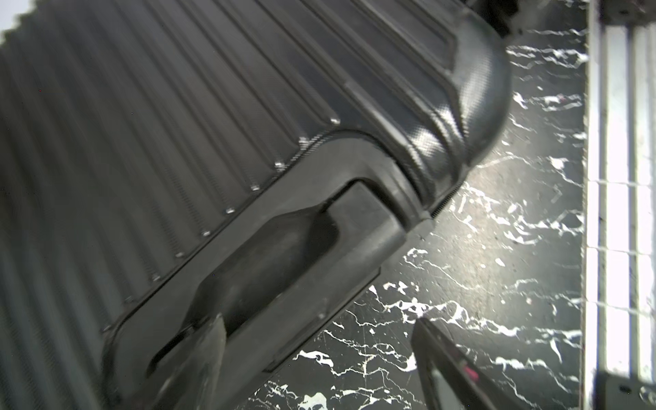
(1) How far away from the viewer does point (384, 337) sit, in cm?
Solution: 30.0 centimeters
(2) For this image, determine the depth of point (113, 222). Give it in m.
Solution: 0.145 meters
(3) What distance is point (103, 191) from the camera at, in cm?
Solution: 15.0 centimeters
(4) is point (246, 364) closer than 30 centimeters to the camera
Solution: Yes
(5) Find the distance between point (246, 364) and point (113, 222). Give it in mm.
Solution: 117 millimeters
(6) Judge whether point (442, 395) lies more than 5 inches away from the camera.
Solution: No
